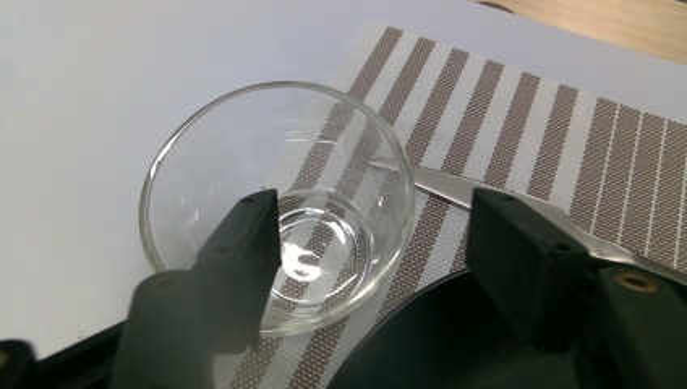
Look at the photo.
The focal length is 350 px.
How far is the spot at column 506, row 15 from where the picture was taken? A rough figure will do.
24 cm.
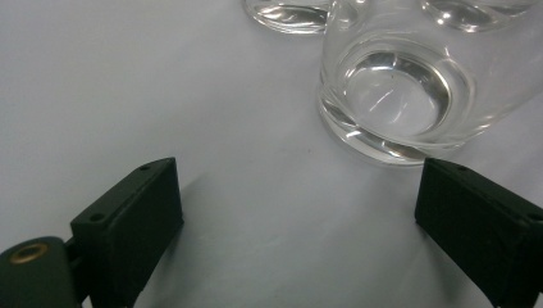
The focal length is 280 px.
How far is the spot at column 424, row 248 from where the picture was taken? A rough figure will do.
10 cm.
